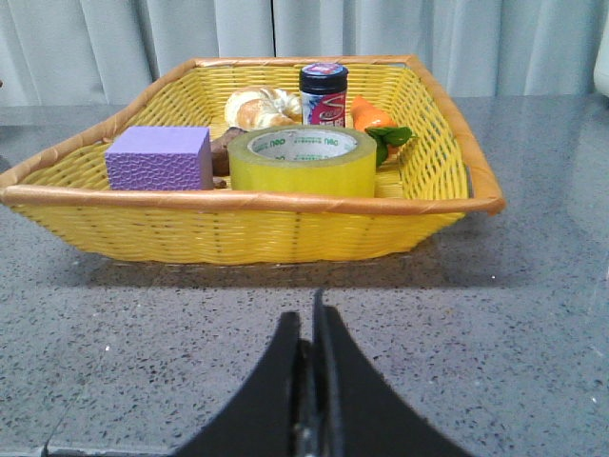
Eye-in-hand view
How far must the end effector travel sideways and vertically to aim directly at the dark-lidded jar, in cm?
Adjust 2 centimeters right and 2 centimeters up.
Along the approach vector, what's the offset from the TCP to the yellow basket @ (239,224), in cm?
That'd be 15 centimeters.
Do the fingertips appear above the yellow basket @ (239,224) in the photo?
No.
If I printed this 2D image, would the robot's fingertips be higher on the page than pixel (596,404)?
Yes.
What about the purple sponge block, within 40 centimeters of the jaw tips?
Yes.
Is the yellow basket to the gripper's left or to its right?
For the yellow basket, it's left.
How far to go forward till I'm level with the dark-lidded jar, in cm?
That'd be 37 centimeters.
